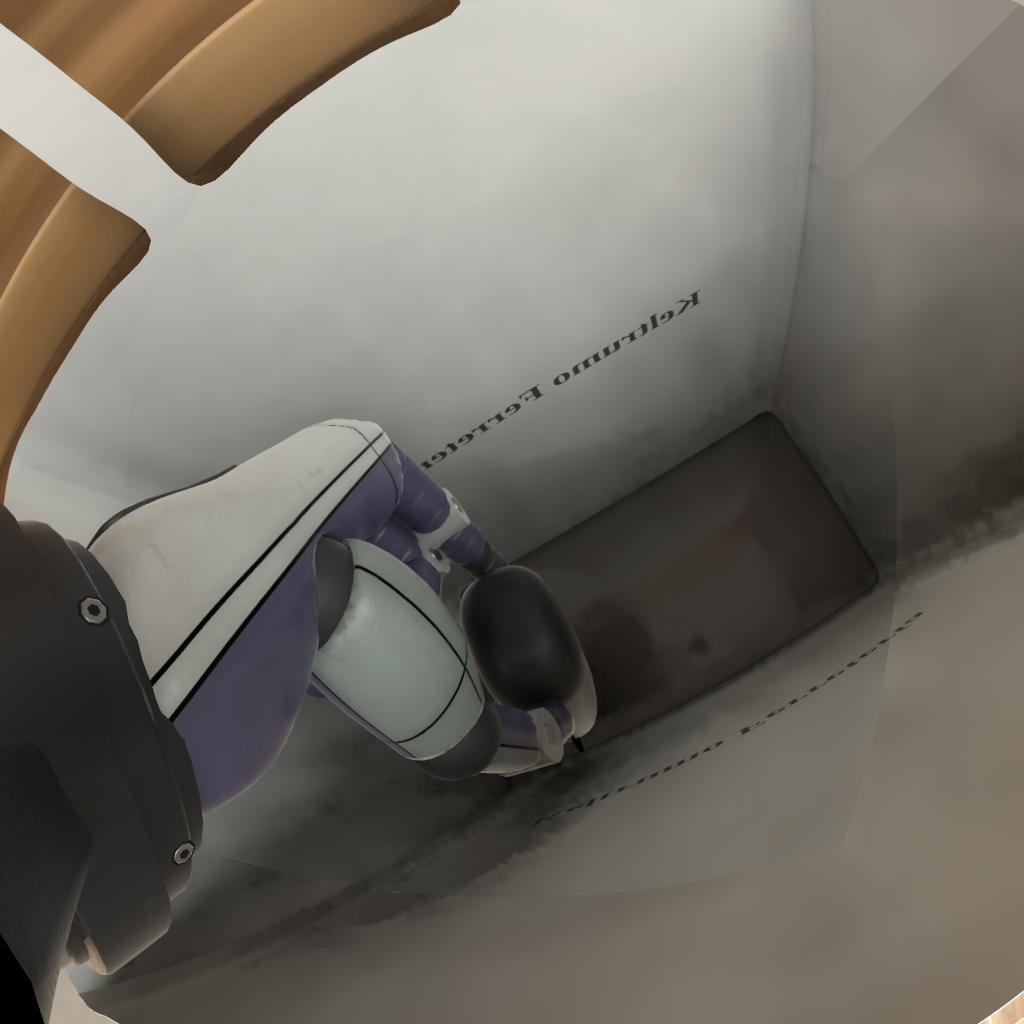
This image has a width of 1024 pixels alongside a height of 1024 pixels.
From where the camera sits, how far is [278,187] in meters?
0.080

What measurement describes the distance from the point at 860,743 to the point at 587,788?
125 mm

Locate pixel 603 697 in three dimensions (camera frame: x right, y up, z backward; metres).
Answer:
(0.059, -0.120, -0.298)

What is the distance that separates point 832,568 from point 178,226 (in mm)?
347

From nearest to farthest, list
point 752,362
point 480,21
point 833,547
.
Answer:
point 480,21 < point 752,362 < point 833,547

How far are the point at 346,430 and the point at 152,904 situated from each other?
0.101 meters

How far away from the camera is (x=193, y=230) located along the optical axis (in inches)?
3.06

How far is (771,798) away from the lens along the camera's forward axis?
0.223 ft

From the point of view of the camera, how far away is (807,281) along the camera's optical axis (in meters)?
0.176

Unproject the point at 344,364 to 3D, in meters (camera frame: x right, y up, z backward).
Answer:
(-0.049, 0.043, -0.134)

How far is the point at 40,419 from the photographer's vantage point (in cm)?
8.9

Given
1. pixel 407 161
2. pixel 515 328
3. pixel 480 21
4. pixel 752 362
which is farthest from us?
pixel 752 362

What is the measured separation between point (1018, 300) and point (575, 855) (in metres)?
0.182

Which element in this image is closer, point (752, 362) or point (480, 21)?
point (480, 21)

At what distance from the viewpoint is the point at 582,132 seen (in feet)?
0.314

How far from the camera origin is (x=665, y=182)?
0.117m

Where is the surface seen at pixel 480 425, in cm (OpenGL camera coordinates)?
(-1.2, 3.4, -19.1)

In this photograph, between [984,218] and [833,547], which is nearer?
[984,218]

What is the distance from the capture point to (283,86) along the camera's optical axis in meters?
0.069

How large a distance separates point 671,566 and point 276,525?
0.901 feet

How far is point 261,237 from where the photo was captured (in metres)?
0.088

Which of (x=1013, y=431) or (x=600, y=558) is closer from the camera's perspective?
(x=1013, y=431)

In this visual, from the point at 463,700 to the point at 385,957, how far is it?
5.5 centimetres
